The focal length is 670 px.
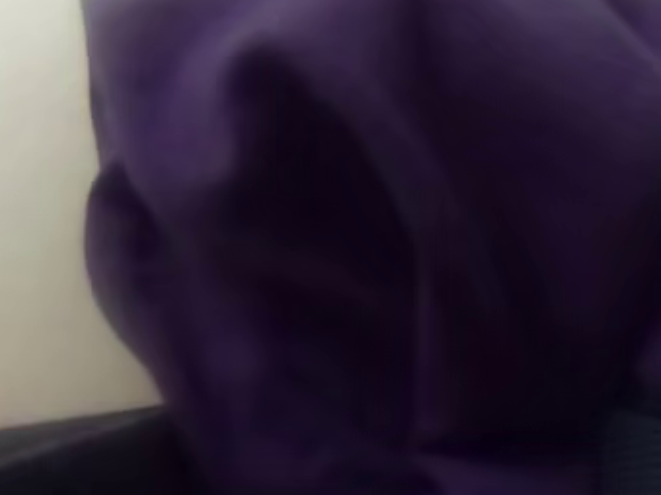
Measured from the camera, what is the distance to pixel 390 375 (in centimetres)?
9.3

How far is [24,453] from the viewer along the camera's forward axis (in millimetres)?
65

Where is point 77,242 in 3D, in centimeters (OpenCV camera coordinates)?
(-4.5, -0.1, 11.3)

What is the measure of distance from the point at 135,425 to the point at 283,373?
0.022 meters

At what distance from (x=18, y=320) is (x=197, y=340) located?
0.122ft

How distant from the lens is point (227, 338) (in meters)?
0.094

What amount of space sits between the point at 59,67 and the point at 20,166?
2.1 centimetres

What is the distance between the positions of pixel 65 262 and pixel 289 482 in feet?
0.179

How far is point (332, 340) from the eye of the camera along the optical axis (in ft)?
0.307

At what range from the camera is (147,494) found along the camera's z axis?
0.289ft

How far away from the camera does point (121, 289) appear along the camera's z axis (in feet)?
0.325

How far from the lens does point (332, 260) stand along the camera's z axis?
91mm

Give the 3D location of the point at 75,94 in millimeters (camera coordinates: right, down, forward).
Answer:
(-49, -29, 119)

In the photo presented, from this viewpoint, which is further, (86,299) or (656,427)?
(86,299)

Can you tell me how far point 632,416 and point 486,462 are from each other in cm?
2.3

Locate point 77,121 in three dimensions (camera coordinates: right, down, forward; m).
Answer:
(-0.048, -0.023, 0.118)

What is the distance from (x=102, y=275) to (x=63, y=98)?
0.127 feet

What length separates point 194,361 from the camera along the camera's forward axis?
95 millimetres

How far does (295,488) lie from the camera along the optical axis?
93 mm
